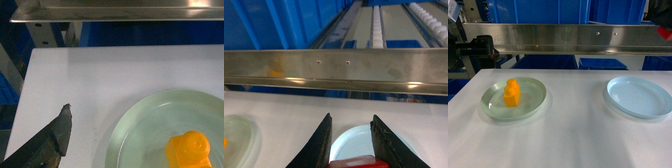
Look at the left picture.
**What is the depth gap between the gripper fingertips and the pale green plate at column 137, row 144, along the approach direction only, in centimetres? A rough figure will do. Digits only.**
9

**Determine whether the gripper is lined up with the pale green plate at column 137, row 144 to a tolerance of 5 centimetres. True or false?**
False

